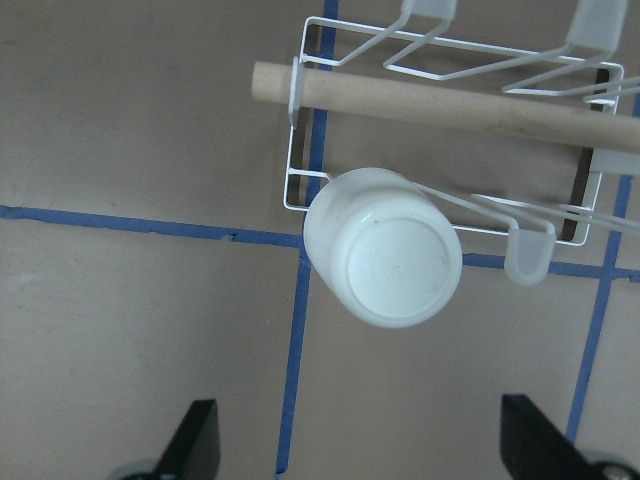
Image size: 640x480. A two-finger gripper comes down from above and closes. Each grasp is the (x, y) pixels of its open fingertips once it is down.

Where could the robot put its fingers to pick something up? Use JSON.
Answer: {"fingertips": [[314, 293], [445, 190]]}

